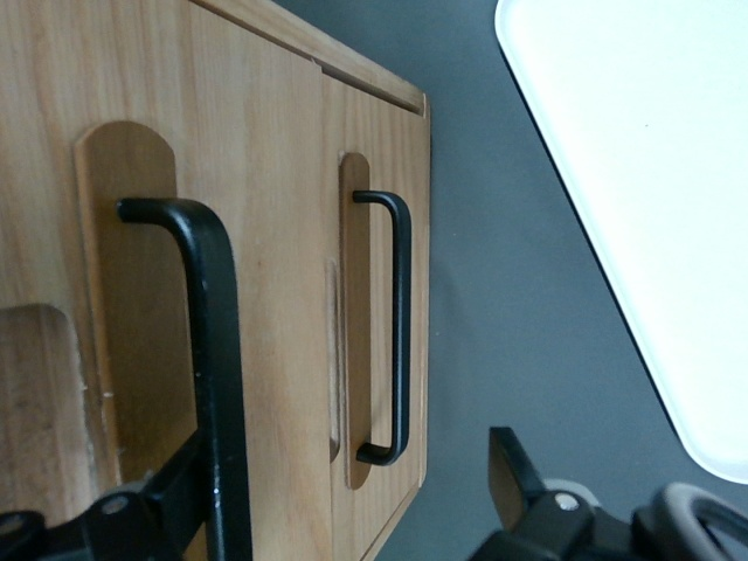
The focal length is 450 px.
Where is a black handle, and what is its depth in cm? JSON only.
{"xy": [199, 233], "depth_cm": 12.1}
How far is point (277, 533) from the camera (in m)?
0.216
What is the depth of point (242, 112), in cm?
17.9
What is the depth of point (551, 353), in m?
0.355
